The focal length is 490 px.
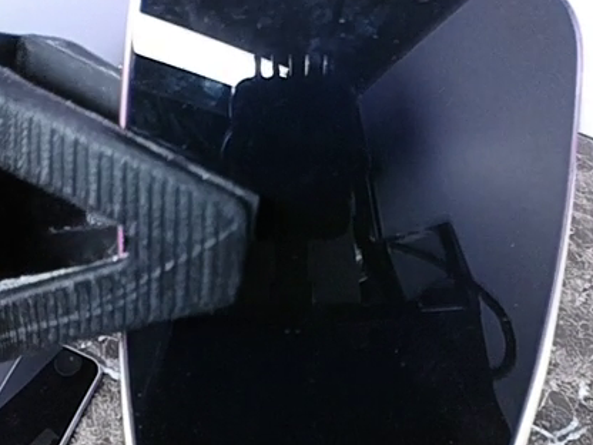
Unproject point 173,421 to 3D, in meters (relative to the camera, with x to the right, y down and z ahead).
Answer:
(-0.022, 0.034, 0.079)

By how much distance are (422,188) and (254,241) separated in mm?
27

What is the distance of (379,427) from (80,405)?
31.9 cm

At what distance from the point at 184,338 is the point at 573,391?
0.33 meters

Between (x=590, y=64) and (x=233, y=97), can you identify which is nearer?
(x=233, y=97)

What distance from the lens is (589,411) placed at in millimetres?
292

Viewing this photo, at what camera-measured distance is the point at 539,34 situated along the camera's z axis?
6.8cm

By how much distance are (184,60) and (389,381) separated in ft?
0.20

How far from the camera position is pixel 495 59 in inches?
2.74

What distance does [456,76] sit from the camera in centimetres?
7.1

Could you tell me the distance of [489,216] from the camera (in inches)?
2.92

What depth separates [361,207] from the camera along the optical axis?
7.5 cm

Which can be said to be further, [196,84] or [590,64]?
[590,64]

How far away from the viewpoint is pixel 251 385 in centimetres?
7.8

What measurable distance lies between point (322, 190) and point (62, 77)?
0.09 metres

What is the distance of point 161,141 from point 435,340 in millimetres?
54

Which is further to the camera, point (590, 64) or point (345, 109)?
point (590, 64)

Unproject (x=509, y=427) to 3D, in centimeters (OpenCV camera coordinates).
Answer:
(3.9, 3.7, 7.8)

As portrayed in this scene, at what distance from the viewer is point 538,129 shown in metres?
0.07

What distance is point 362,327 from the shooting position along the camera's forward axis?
7.7cm

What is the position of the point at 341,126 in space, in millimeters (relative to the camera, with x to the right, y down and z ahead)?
(7, -15, 74)
